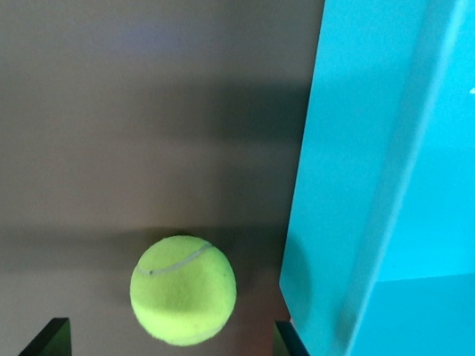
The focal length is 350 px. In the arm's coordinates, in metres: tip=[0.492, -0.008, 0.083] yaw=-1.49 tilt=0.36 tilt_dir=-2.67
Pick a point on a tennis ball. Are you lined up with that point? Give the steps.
Tennis ball: pixel (182, 285)
Going straight down, the gripper lands at: (167, 276)
Offset right in the image: about 0.008 m
Offset up in the image: about -0.004 m
Image right, in the arm's axes = (cos(yaw), sin(yaw)) = (cos(-1.49), sin(-1.49)) = (0.081, -0.997)
Image up, in the arm's axes = (-sin(yaw), cos(yaw)) = (0.997, 0.081)
Move = offset right * image right + offset up * image up = 0.008 * (0.081, -0.997) + (-0.004) * (0.997, 0.081) = (-0.003, -0.008) m
Target = tip + move = (0.492, -0.008) + (-0.003, -0.008) = (0.489, -0.016) m
Length of the move = sqrt((-0.003)^2 + (-0.008)^2) = 0.009 m
Lined up (within 0.02 m)? 0.009 < 0.02, so yes
